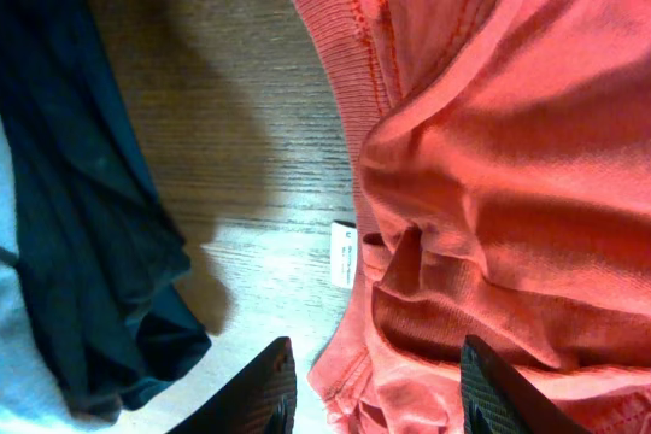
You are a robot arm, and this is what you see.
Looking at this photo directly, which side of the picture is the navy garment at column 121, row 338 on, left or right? left
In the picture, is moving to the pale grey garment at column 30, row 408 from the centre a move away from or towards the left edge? towards
